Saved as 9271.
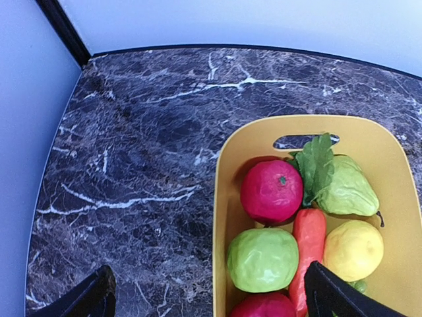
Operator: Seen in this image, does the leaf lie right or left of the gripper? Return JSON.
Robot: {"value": "right"}
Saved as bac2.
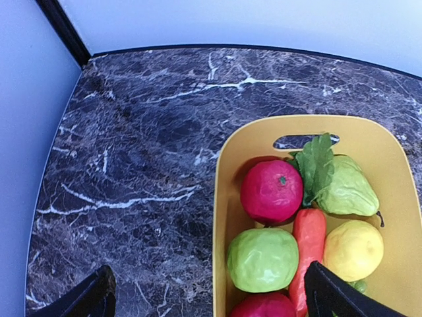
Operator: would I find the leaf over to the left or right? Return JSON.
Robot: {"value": "right"}
